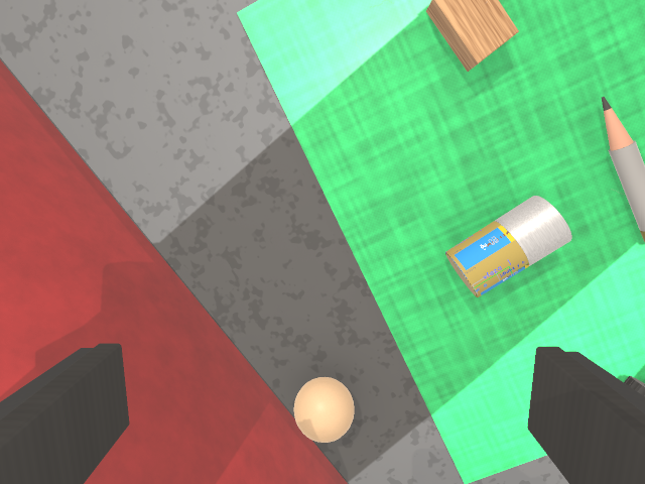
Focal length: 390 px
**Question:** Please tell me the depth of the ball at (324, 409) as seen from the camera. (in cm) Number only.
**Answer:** 23.9

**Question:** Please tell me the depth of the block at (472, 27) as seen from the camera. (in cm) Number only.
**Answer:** 21.0

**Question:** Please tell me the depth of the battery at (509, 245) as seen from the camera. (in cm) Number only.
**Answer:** 21.8

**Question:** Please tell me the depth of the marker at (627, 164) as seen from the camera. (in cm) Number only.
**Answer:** 22.6

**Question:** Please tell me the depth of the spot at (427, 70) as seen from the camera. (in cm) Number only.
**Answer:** 23.3

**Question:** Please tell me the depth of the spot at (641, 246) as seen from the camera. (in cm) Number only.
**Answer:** 24.5

